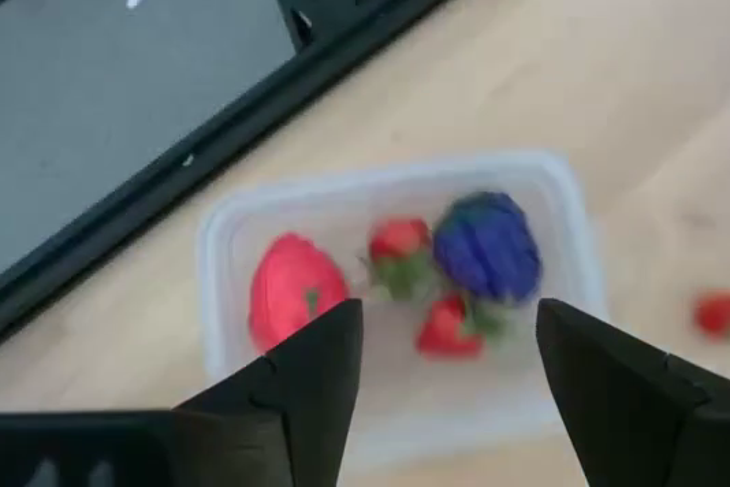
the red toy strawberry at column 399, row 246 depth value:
212mm
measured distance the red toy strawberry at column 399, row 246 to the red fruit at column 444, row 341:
50mm
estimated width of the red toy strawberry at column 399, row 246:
29mm
